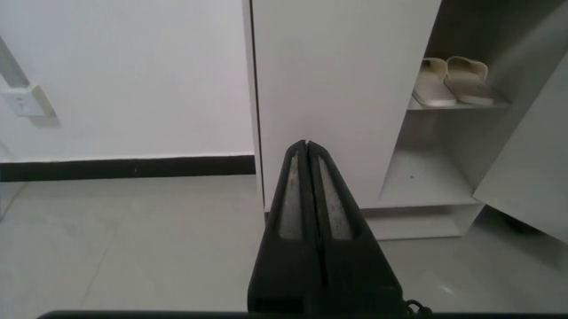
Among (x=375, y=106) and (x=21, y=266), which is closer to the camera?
(x=375, y=106)

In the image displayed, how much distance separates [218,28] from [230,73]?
0.098 m

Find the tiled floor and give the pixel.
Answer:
[132, 239]

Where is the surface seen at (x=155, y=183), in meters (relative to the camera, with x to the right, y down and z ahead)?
(-0.354, 0.055, 0.813)

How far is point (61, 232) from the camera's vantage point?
708 mm

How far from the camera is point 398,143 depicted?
74.2 cm

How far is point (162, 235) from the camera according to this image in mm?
698

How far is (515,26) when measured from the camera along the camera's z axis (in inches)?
19.87

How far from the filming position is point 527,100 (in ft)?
1.584

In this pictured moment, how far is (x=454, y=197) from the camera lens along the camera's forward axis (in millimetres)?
612

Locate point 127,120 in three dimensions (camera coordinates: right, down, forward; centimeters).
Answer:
(-38.4, -10.9, 71.9)

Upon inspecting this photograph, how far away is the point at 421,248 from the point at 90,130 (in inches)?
33.66

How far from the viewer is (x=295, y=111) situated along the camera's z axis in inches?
16.93

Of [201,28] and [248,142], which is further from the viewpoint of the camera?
[248,142]

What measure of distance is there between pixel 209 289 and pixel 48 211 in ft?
1.625

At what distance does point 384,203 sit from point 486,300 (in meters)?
0.291

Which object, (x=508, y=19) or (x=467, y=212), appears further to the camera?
(x=467, y=212)

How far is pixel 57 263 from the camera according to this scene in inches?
25.61
